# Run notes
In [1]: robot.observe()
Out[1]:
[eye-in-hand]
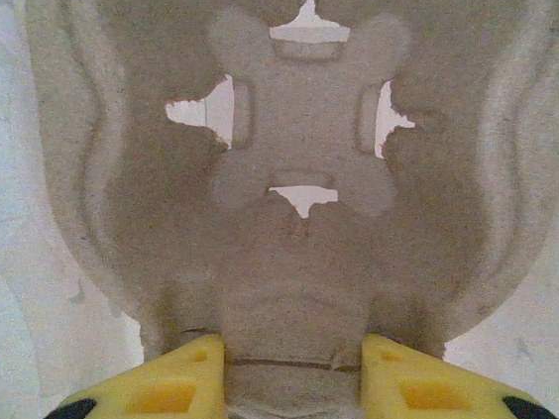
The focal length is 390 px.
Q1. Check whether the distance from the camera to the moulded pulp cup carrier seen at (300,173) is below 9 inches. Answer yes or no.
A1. Yes

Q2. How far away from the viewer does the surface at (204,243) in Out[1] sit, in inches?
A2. 3.9 inches

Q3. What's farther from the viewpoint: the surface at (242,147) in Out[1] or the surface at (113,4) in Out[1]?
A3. The surface at (242,147) in Out[1]

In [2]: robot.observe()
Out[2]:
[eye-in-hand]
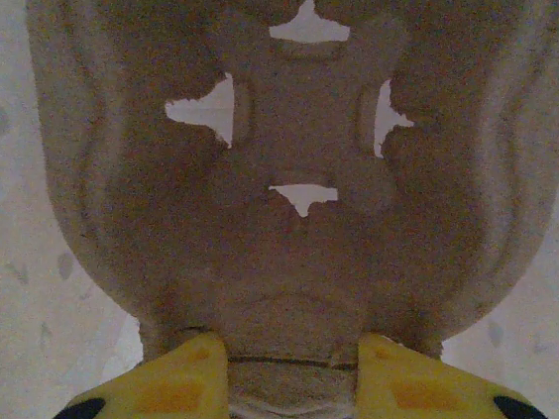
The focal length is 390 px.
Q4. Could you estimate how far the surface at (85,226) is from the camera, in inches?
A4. 3.3 inches

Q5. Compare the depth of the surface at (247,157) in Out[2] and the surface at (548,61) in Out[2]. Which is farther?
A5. The surface at (247,157) in Out[2]

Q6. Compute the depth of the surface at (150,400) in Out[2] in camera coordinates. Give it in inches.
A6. 2.7 inches

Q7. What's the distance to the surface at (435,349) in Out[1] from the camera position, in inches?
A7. 3.5 inches

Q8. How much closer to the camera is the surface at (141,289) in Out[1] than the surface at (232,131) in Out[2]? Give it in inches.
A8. 1.1 inches

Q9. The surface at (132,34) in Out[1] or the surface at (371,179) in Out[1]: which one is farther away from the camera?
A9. The surface at (371,179) in Out[1]

